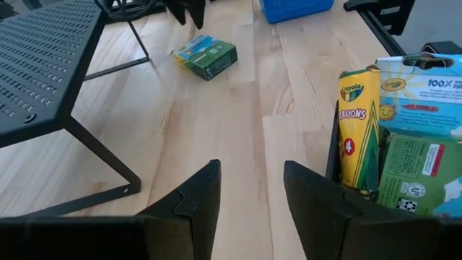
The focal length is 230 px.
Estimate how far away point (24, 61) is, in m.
0.246
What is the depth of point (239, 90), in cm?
36.1
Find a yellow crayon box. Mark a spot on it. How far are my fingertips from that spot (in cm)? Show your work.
Where the fingertips would meet: at (254, 173), depth ≈ 11.0 cm
Yellow crayon box: at (359, 81), depth ≈ 19.0 cm
Forward = object depth − fingertip depth = 19.0 − 11.0 = 8.0 cm
Right of the fingertips ≈ 9.4 cm
Down from the fingertips ≈ -6.0 cm
Total distance = √(forward² + right² + down²) = √(8.0² + 9.4² + (-6.0)²) = 13.7 cm
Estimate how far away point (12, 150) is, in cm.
38.4
